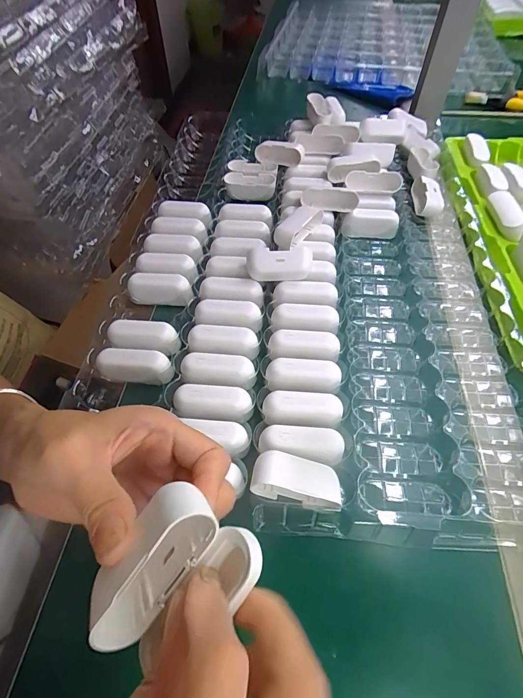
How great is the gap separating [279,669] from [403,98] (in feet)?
2.617

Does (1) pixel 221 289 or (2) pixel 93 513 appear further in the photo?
(1) pixel 221 289

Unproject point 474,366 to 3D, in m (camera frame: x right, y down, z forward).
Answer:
(0.192, 0.016, 0.327)

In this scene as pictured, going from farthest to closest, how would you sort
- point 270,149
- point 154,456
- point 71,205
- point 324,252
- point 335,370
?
point 71,205
point 270,149
point 324,252
point 335,370
point 154,456

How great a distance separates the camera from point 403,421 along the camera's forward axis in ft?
0.999

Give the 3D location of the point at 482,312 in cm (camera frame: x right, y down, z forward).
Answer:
(22.3, -3.7, 36.5)

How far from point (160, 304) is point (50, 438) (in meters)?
0.221

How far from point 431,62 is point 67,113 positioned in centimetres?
67.8

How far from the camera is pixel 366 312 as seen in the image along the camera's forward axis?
14.60 inches

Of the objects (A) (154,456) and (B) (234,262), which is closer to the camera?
(A) (154,456)

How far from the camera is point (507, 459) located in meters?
0.281

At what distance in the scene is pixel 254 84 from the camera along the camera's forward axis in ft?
2.359

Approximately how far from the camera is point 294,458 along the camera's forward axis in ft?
0.827

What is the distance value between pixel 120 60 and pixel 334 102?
641mm

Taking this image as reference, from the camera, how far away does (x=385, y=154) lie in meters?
0.457

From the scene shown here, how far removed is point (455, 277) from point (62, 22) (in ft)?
2.849

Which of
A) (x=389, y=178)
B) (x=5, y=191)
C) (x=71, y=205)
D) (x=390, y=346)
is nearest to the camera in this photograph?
(x=390, y=346)

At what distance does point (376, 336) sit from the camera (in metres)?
0.352

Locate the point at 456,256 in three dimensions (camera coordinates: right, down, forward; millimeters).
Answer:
(224, -106, 415)

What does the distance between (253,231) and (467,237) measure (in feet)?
0.821

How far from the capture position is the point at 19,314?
83.8 cm

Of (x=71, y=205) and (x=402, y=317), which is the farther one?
(x=71, y=205)

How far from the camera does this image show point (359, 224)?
1.395 feet
